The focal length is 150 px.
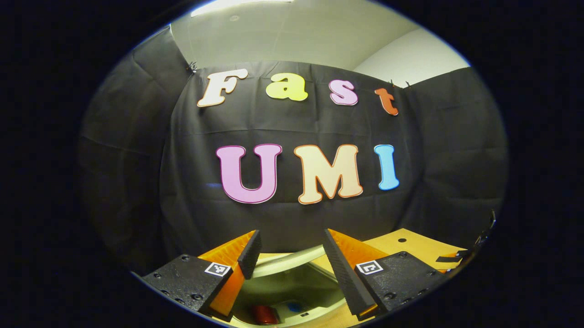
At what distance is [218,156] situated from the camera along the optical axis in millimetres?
598

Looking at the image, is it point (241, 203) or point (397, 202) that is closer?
point (241, 203)

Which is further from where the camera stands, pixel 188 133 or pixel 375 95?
pixel 375 95

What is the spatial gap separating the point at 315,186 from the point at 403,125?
810 millimetres

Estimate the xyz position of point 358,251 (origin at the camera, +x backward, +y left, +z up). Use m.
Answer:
(-0.086, -0.052, -0.073)

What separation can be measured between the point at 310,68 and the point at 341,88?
0.243 meters

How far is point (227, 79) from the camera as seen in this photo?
0.640 metres

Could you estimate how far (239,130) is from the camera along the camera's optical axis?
0.612m

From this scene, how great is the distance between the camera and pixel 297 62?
2.318 ft

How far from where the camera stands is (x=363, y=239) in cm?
67.5

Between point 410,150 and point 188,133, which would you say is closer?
point 188,133

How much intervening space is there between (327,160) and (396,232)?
2.427 ft

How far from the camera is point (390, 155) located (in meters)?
0.713

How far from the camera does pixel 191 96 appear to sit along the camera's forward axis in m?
0.596

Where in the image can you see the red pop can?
(263,315)

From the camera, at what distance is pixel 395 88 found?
2.624 ft

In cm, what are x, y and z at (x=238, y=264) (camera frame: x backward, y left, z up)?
(-7.4, 3.6, -7.5)

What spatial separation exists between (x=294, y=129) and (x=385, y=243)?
861 millimetres
